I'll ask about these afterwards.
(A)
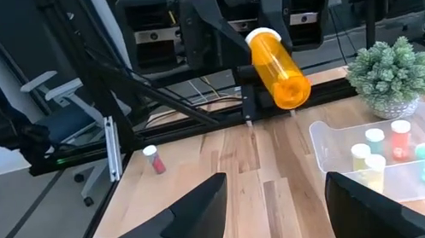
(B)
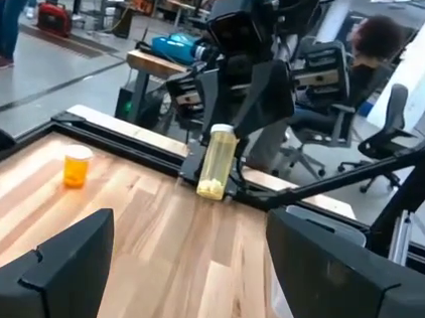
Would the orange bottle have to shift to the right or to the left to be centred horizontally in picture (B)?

right

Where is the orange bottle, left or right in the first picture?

right

